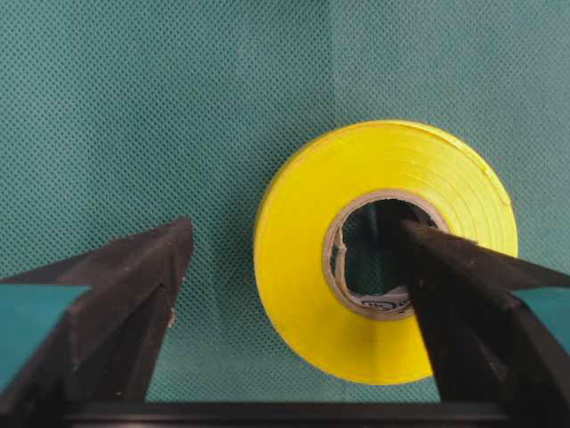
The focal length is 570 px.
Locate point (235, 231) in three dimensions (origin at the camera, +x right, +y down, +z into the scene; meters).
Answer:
(-0.012, 0.006, 0.170)

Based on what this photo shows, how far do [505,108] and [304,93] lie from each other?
62 mm

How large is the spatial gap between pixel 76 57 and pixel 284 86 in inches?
2.37

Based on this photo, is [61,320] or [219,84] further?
[219,84]

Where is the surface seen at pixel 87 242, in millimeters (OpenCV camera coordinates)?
(-55, 10, 167)

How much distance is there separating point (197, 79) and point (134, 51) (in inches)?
0.76

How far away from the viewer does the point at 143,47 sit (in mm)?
162

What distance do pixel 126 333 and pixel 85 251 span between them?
41 millimetres

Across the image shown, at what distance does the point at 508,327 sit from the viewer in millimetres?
91

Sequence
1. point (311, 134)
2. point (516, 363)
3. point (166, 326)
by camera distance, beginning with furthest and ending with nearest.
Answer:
point (311, 134)
point (166, 326)
point (516, 363)

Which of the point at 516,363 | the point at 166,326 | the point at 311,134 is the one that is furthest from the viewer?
the point at 311,134

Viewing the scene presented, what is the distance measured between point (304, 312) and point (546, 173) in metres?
0.089

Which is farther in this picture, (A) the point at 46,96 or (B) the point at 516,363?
(A) the point at 46,96

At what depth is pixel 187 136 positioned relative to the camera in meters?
0.166

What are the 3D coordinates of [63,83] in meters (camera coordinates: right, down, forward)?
(-0.061, -0.036, 0.162)

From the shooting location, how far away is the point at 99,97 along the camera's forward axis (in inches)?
6.41

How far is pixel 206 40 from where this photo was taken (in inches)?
6.44

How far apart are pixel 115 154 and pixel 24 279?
0.205 ft

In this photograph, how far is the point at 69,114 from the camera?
6.40 inches

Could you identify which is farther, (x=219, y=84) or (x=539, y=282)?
(x=219, y=84)

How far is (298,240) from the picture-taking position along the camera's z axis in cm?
15.2

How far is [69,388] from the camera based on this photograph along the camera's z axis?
3.84 inches

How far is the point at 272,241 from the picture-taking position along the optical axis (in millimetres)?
151
